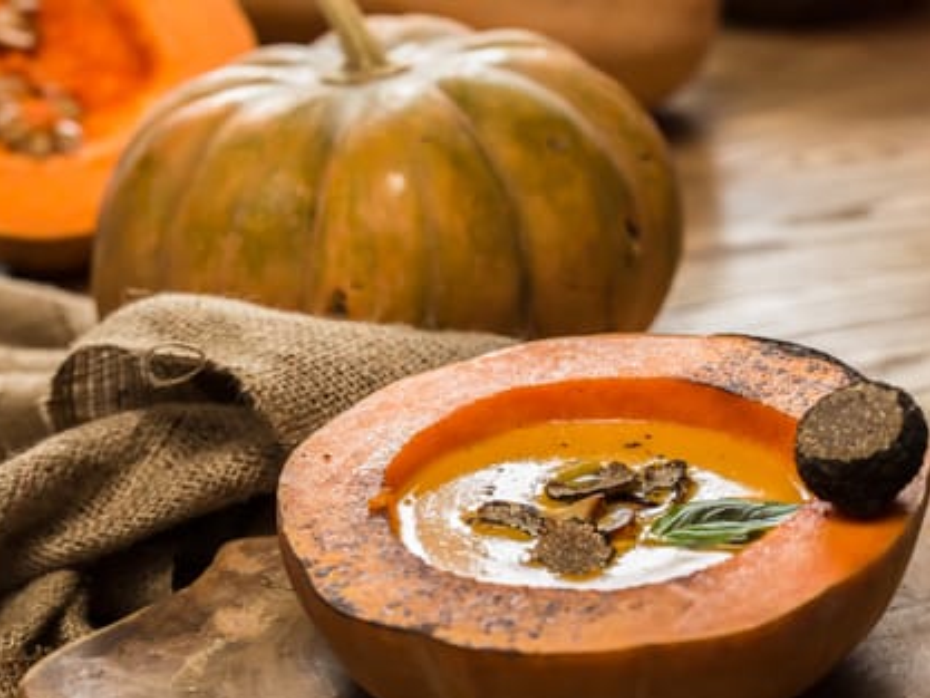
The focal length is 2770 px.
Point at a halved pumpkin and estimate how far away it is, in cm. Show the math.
Position in the image: (560, 629)
Edge pixels: (284, 554), (908, 554)
Apparent size = 908 - 284 = 624 px
Real size ≈ 18.0 cm
Distance from the camera = focal length · real size / apparent size = 2770 · 18.0 / 624 = 79.9 cm
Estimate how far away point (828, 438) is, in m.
0.804
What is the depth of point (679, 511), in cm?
82.1
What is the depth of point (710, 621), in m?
0.771
